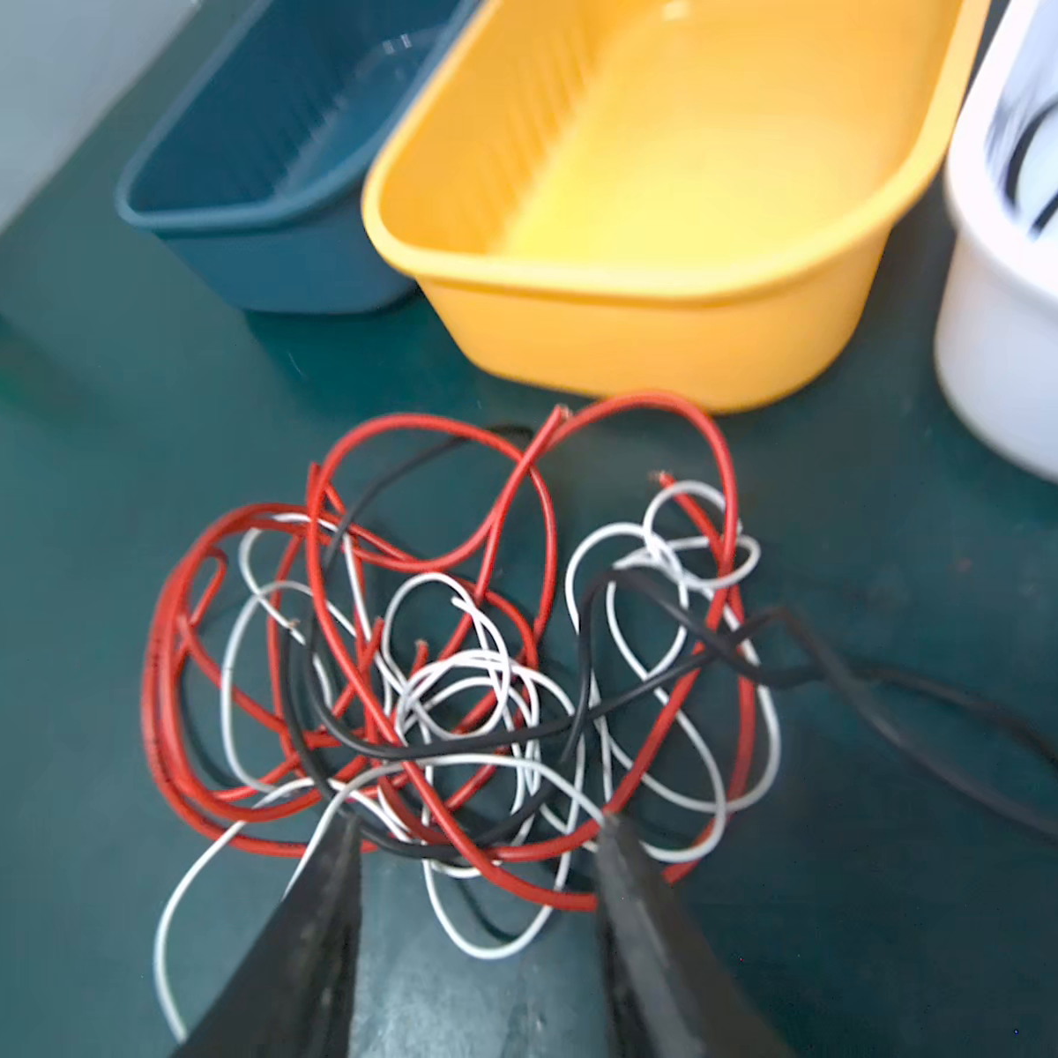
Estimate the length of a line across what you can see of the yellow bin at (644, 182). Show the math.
Actual size ≈ 15.0 cm
Edges: (362, 204), (910, 204)
Apparent size = 910 - 362 = 548 px
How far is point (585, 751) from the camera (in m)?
0.16
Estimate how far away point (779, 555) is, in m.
0.17
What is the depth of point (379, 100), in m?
0.38
